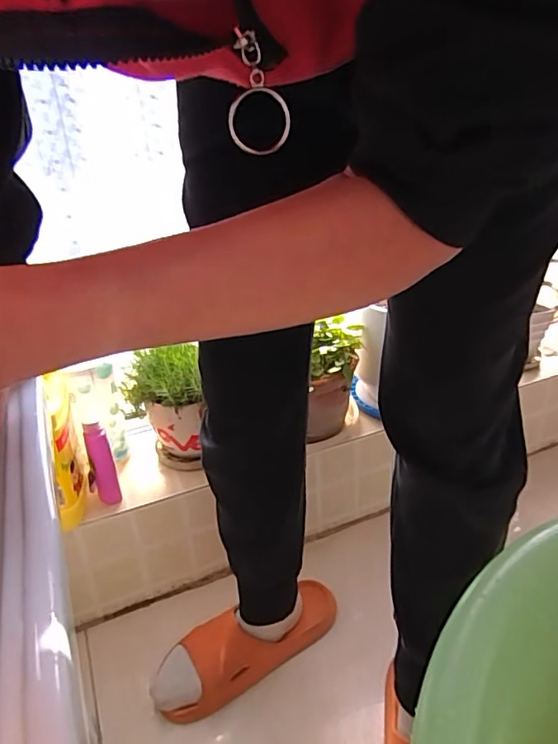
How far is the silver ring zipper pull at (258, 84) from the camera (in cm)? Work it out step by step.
Opposite edges: (254, 30), (245, 153)
Physical size: about 5.3 cm
Size in the image = sqrt((254 - 245)^2 + (153 - 30)^2) = 123 px
Focal length: about 520 px
Depth = focal length * physical size / size in the image = 520 * 5.3 / 123 = 22.4 cm
